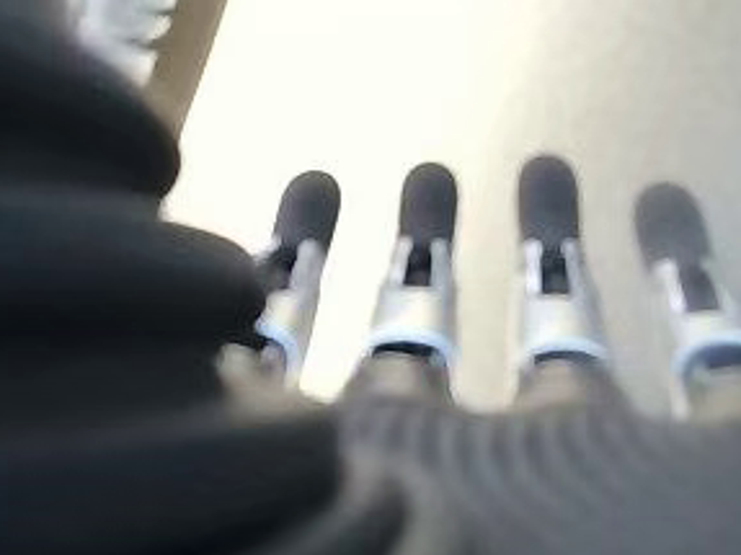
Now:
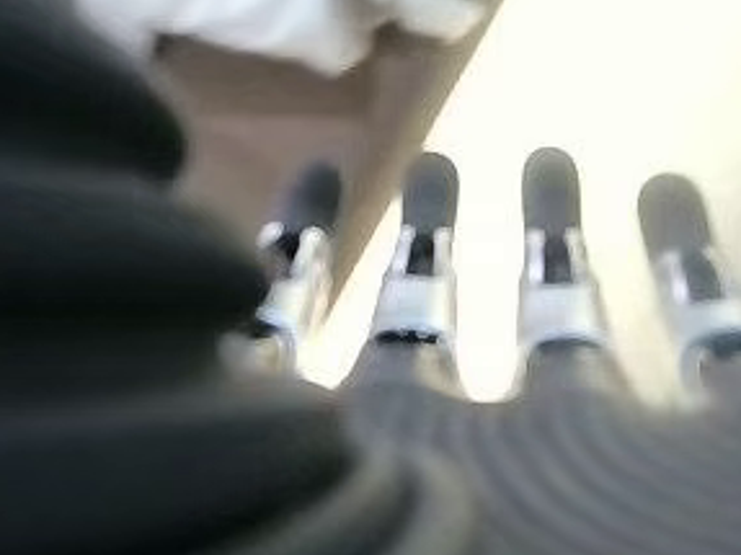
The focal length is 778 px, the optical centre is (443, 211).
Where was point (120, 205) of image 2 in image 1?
on the gripper
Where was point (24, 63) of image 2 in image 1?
on the gripper
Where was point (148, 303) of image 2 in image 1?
on the gripper
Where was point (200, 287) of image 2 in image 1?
on the gripper
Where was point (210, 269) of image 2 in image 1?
on the gripper
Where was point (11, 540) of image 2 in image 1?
on the gripper
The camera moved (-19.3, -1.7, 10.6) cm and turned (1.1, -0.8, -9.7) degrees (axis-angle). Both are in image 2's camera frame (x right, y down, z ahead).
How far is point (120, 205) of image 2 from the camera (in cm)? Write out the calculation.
Match in image 1: it moves with the camera, so can't triangulate
Depth by eye ≈ 6.3 cm
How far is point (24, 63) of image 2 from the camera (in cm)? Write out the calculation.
Match in image 1: it moves with the camera, so can't triangulate
Depth by eye ≈ 6.0 cm
